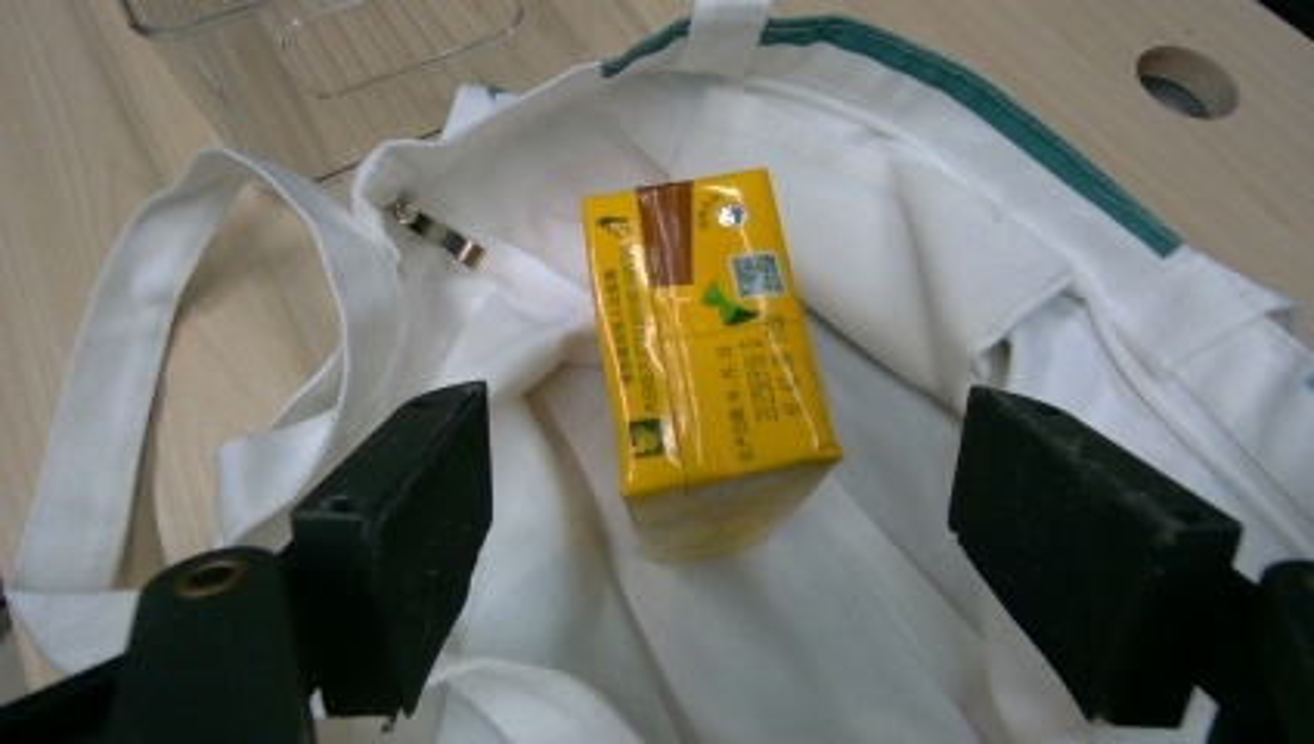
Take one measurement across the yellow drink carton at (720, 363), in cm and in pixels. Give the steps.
Real size ~ 3.8 cm
Edges: (607, 381), (809, 350)
Apparent size = sqrt((809 - 607)**2 + (381 - 350)**2) = 204 px
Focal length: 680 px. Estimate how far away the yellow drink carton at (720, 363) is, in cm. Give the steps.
Distance from the camera = focal length * real size / apparent size = 680 * 3.8 / 204 = 12.7 cm
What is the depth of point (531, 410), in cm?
23.4
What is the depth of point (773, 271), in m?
0.132
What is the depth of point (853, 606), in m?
0.211
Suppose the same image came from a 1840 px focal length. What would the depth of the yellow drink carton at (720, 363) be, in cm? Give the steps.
Distance from the camera = focal length * real size / apparent size = 1840 * 3.8 / 204 = 34.3 cm
